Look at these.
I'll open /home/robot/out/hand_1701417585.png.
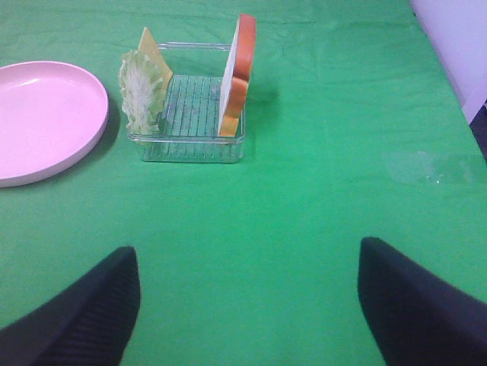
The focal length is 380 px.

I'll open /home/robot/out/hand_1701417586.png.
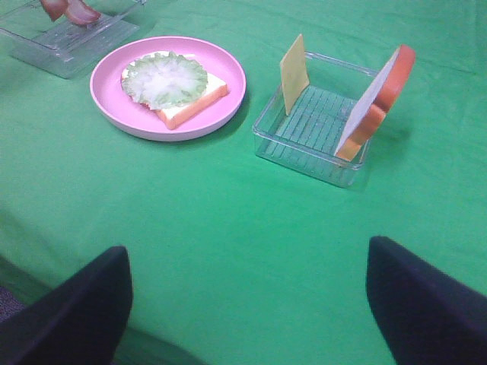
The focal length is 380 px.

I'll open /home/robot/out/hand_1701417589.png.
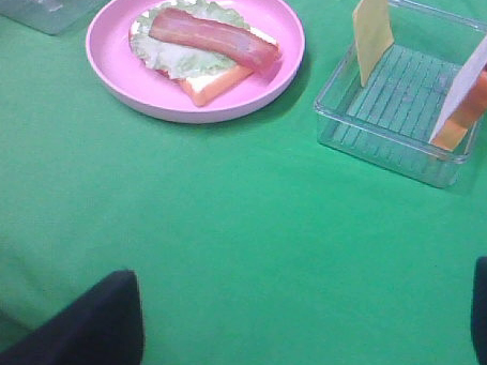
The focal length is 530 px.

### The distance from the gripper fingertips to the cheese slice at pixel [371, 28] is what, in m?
The straight-line distance between the gripper tips and the cheese slice at pixel [371, 28] is 0.432 metres.

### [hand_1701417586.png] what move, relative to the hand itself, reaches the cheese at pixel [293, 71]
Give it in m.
Seen from the gripper's frame, the fingertips reach the cheese at pixel [293, 71] by moving 0.076 metres to the right, 0.010 metres up and 0.426 metres forward.

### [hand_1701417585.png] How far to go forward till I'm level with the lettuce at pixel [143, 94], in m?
Projected onto the approach axis, the distance from the fingertips to the lettuce at pixel [143, 94] comes to 0.359 metres.

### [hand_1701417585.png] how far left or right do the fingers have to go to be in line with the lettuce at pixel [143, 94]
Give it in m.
Laterally, the lettuce at pixel [143, 94] lies away from the gripper tips by 0.113 metres to the left.

